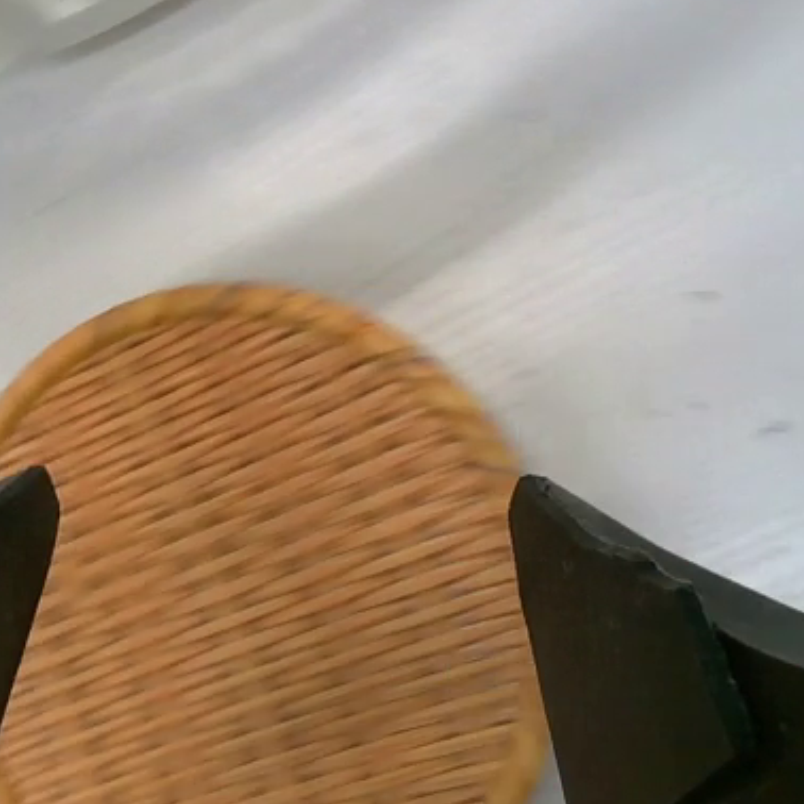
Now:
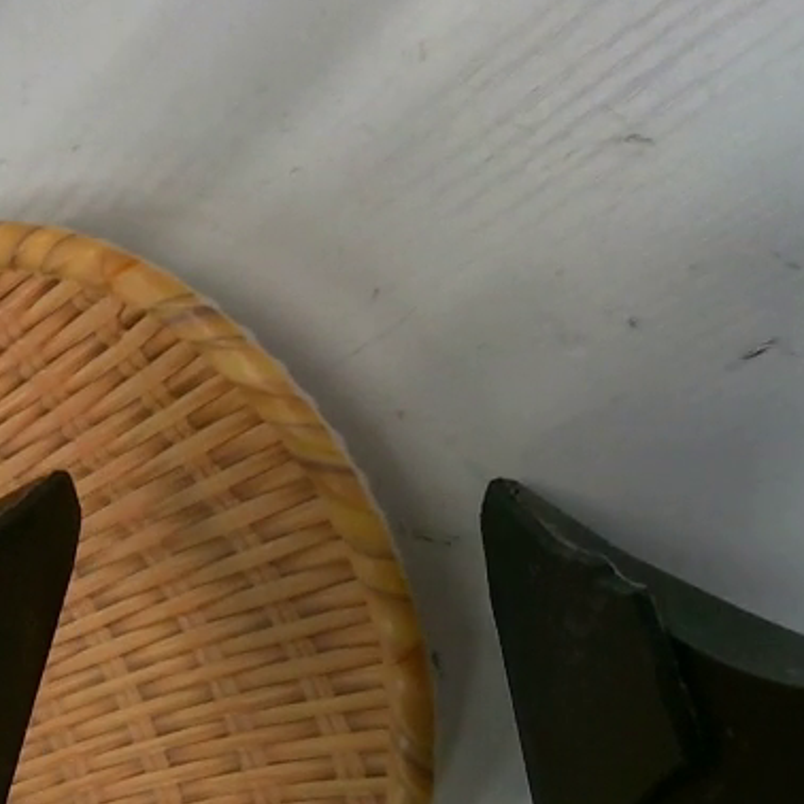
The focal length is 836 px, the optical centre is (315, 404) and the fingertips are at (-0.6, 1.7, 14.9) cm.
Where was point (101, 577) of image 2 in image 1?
[249, 580]
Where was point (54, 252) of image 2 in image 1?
[312, 307]
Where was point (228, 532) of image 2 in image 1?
[395, 531]
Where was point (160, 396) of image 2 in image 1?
[359, 424]
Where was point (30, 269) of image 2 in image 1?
[280, 319]
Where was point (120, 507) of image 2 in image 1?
[287, 517]
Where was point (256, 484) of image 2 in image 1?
[432, 491]
